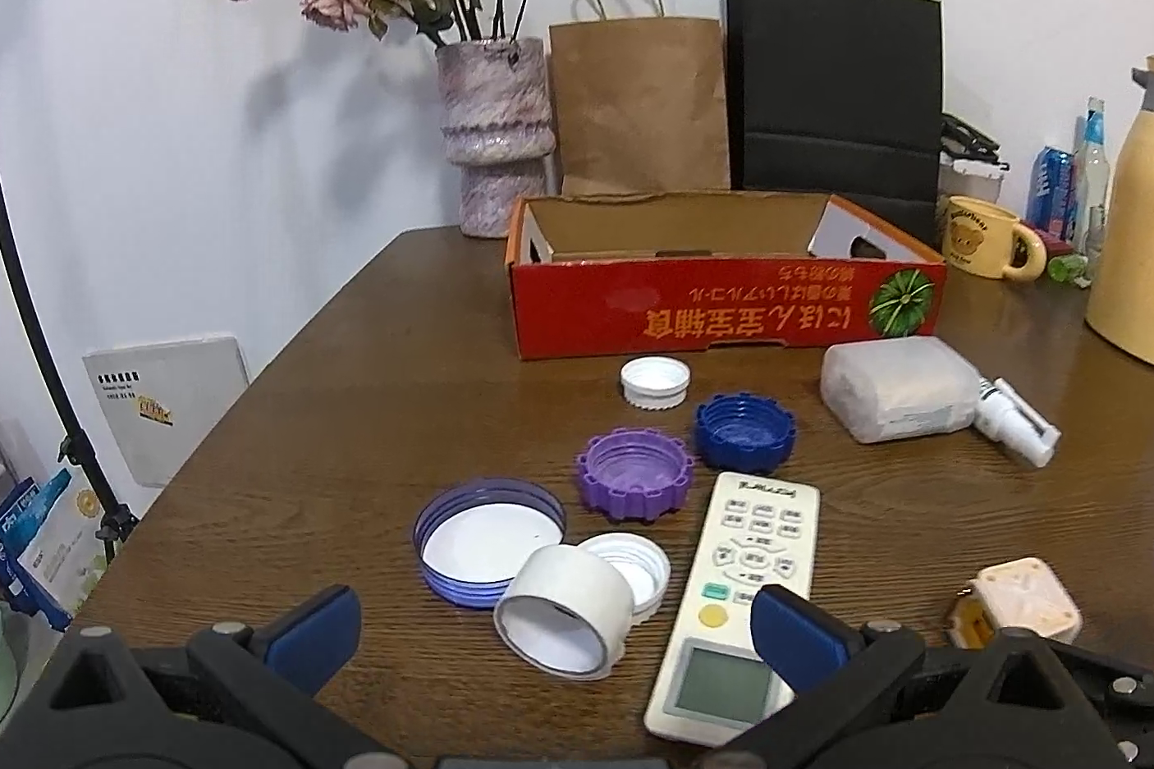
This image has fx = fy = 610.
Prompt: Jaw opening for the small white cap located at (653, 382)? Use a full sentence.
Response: The small white cap located at (653, 382) is approximately 1.5in in width.

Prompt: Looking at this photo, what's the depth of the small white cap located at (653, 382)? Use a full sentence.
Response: The camera sees the small white cap located at (653, 382) at a depth of 13.8in.

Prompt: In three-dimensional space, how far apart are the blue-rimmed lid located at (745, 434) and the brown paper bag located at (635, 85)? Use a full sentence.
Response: The 3D distance between the blue-rimmed lid located at (745, 434) and the brown paper bag located at (635, 85) comes to 20.0in.

